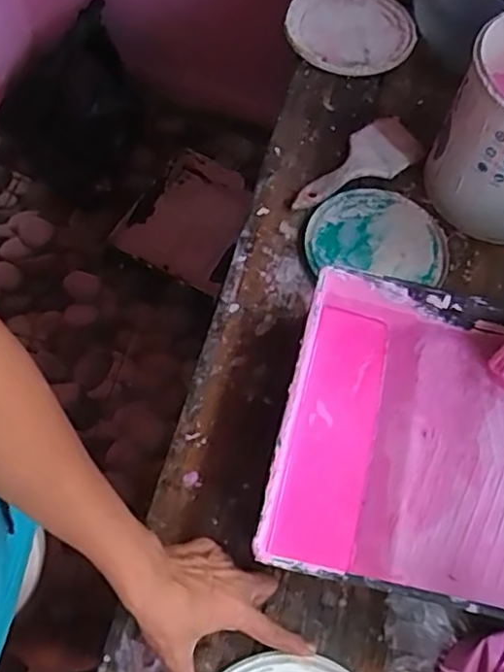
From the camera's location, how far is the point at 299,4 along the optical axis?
86.6 centimetres

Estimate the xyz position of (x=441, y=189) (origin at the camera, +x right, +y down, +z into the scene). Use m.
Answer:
(0.222, -0.171, 0.720)

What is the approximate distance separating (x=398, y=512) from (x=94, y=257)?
3.983 feet

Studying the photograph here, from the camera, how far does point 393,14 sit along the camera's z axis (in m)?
0.882

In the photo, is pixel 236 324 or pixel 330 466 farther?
pixel 236 324

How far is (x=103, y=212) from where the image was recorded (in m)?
1.575

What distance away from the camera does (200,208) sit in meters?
1.628

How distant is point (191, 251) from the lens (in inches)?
61.18

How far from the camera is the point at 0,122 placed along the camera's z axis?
5.294 ft

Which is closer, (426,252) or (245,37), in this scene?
(426,252)

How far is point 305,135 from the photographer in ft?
2.586

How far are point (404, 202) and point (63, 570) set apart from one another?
90.7cm

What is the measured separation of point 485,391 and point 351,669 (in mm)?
270

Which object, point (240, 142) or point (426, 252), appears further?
point (240, 142)

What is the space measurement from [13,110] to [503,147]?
51.67 inches

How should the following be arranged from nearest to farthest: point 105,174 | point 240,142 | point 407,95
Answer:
point 407,95
point 105,174
point 240,142

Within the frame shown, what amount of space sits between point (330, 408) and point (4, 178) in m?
1.344

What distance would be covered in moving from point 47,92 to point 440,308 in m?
1.202

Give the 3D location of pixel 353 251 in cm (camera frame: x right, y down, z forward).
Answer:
(11.6, -9.6, 70.3)

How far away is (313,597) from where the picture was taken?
552 mm

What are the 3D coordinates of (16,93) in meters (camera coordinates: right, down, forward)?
(-0.558, -0.578, 1.520)

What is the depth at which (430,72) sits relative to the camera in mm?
830

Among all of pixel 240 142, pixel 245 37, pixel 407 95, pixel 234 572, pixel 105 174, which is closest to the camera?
pixel 234 572
